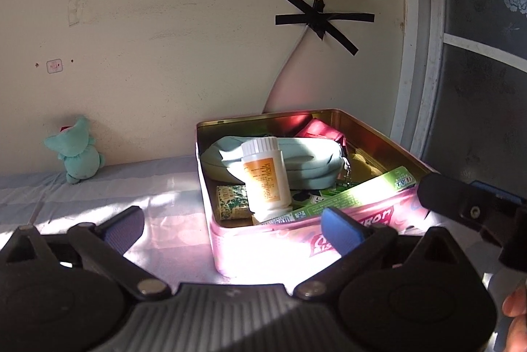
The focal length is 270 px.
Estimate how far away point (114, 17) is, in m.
0.387
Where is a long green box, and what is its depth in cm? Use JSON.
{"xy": [359, 195], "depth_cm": 27.0}
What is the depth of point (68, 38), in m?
0.381
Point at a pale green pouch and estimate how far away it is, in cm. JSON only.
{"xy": [308, 162], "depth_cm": 33.7}
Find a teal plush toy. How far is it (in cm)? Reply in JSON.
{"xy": [78, 151], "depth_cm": 42.0}
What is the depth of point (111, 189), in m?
0.422
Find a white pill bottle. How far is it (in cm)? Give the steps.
Pixel: (266, 180)
Edge pixels: (244, 182), (286, 173)
Size in the image = sqrt((286 - 244)^2 + (182 - 173)^2) = 43 px
Physical size: about 4.9 cm
Depth = focal length * physical size / size in the image = 270 * 4.9 / 43 = 30.8 cm
